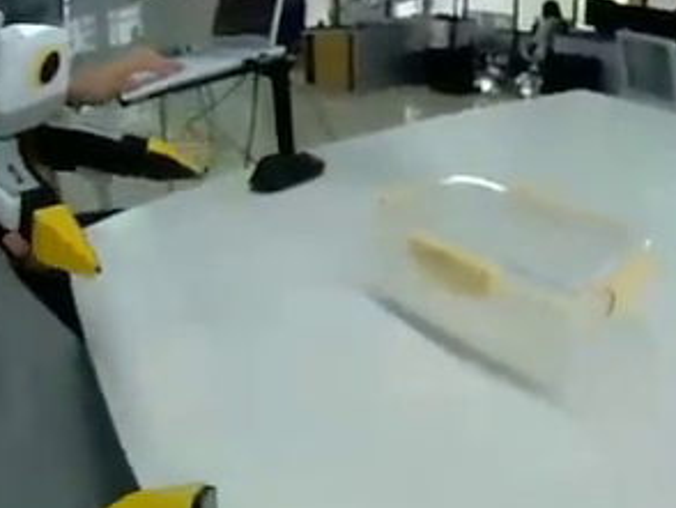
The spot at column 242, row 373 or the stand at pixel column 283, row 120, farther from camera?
The stand at pixel column 283, row 120, I'd say.

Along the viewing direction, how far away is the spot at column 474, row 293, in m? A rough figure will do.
Roughly 0.28 meters.

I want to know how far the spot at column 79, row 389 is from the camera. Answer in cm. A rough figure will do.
That's 31 centimeters.

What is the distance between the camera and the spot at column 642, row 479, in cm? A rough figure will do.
Estimated at 19 centimeters.

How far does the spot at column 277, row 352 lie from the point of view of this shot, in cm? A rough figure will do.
Looks like 32 centimeters.

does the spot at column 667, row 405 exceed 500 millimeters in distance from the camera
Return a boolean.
false

